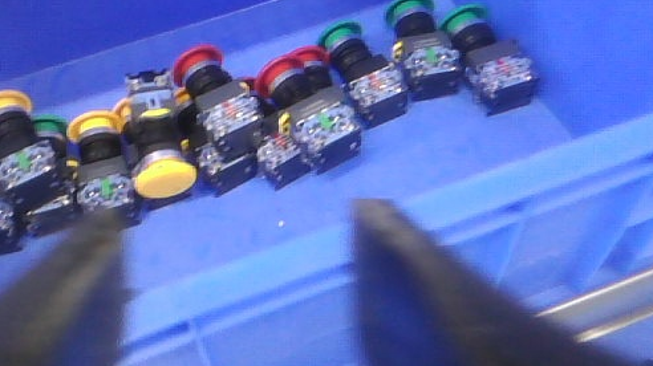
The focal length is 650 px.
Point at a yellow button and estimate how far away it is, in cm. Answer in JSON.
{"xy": [169, 177], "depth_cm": 39.5}
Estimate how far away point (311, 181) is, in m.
0.436
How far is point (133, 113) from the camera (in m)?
0.410
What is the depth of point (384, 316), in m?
0.104
